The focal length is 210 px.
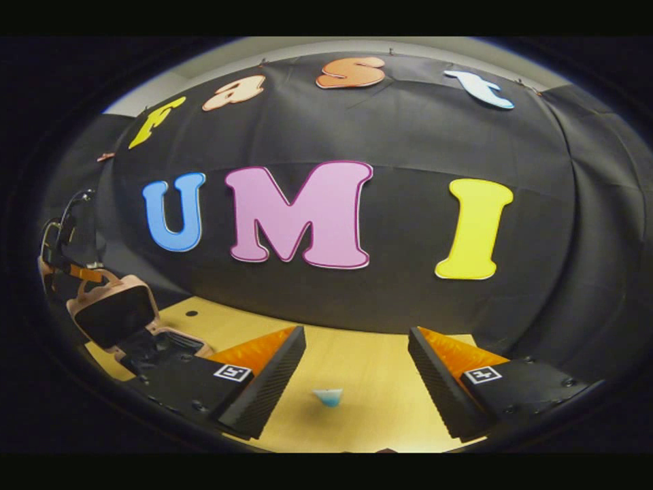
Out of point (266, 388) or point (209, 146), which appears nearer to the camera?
point (266, 388)

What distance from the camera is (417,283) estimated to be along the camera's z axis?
0.460 meters

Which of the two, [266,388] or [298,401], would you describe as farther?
[298,401]

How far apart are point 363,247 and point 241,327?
52.1 centimetres

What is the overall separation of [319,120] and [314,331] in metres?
0.678

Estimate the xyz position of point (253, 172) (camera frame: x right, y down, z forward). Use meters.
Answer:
(-0.195, -0.214, 0.475)

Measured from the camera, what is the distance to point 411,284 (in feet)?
1.523

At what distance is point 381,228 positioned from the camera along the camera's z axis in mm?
444

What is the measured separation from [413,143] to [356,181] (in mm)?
170

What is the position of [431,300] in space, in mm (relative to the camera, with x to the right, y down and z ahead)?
(268, 160, 463)

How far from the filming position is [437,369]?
7.2cm

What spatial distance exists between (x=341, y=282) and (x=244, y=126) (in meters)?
0.581

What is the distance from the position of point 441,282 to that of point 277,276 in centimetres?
43.3

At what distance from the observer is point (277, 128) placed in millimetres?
432

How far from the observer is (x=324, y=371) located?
1.368 ft

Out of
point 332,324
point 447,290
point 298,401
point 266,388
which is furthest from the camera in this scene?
point 332,324

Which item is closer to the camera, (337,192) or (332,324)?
(337,192)

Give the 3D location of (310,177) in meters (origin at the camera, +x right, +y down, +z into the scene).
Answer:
(-0.041, -0.176, 0.447)

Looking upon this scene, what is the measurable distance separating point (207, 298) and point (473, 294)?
931 millimetres

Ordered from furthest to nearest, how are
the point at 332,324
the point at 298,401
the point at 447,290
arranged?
the point at 332,324, the point at 447,290, the point at 298,401

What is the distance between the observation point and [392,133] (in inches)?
14.92

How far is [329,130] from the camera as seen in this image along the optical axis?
409 millimetres

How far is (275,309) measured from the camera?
604mm
